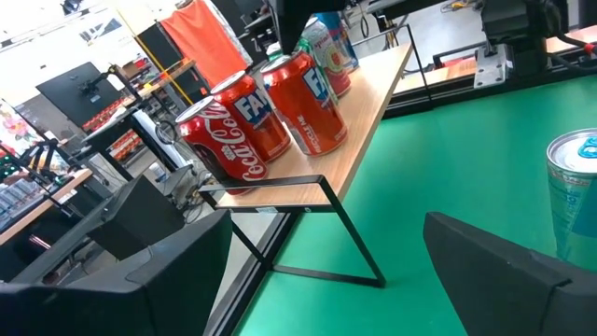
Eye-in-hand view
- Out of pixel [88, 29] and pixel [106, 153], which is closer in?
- Pixel [106, 153].
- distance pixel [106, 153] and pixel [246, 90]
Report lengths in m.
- 3.03 m.
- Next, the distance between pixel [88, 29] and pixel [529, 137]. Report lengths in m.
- 5.92 m.
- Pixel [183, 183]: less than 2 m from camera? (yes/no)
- No.
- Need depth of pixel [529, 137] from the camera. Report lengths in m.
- 0.43 m.
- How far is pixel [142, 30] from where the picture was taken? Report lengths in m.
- 4.80 m.
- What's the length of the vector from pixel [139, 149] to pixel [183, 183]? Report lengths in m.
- 1.14 m.
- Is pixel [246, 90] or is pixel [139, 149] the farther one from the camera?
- Pixel [139, 149].
